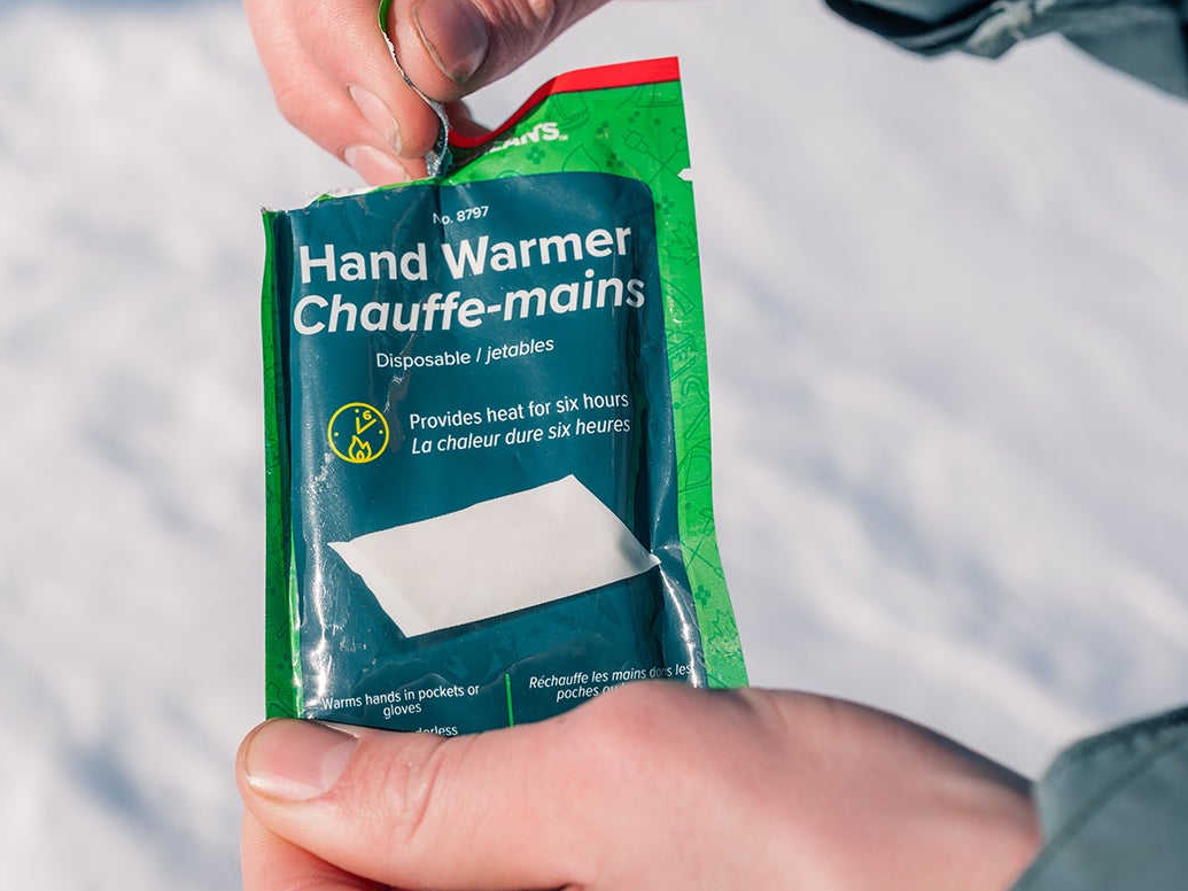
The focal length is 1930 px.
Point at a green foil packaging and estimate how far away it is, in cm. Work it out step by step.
Location: (494, 426)
Endpoints: (432, 729), (574, 72)
Apparent span = sqrt((574 - 432)^2 + (729 - 72)^2) = 672 px
Physical span ≈ 10.7 cm
Distance from the camera = focal length * physical span / apparent span = 1930 * 10.7 / 672 = 30.7 cm
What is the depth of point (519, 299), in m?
0.31
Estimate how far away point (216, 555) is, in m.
0.46
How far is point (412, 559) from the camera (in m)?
0.30
